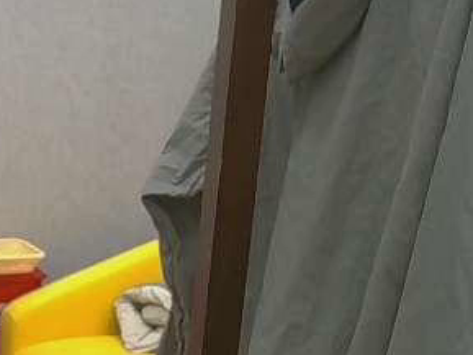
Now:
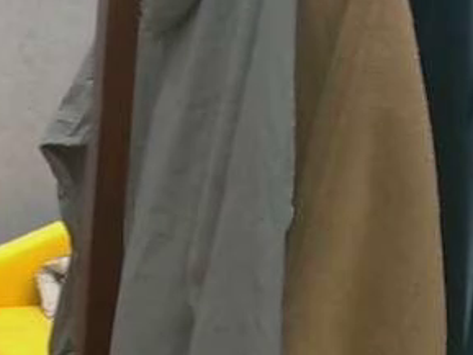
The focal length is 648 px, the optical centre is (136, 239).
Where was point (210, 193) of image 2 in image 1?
[380, 291]
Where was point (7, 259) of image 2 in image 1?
[85, 287]
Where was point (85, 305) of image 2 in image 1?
out of view
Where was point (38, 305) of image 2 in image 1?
[117, 335]
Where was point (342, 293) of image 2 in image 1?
out of view
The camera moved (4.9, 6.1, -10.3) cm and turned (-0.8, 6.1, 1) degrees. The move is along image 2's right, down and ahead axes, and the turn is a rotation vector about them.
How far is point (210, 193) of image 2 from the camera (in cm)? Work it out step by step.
Match in image 1: (380, 291)
Lens distortion: small
With the camera's turn undone = (380, 291) rotated by (0.8, -6.1, -1) degrees = (305, 277)
Disparity in x = 305 - 210 = 95 px
Pixels from centre = 305 - 136 = 169 px
Depth = (focal length · move right - pixels from centre · move ahead) / disparity = (648 · 4.9 - 169 · (-10.3)) / 95 = (3175.2 - (-1740.7)) / 95 = 4915.9 / 95 = 51.7 cm
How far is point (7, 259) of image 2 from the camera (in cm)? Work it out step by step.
Match in image 1: (85, 287)
Lens distortion: small
With the camera's turn undone = (85, 287) rotated by (0.8, -6.1, -1) degrees = (16, 280)
Disparity in y = 280 - 259 = 21 px
Pixels from centre = 280 - 239 = 41 px
Depth = (focal length · move down - pixels from centre · move ahead) / disparity = (648 · 6.1 - 41 · (-10.3)) / 21 = (3952.8 - (-422.3)) / 21 = 4375.1 / 21 = 208.3 cm
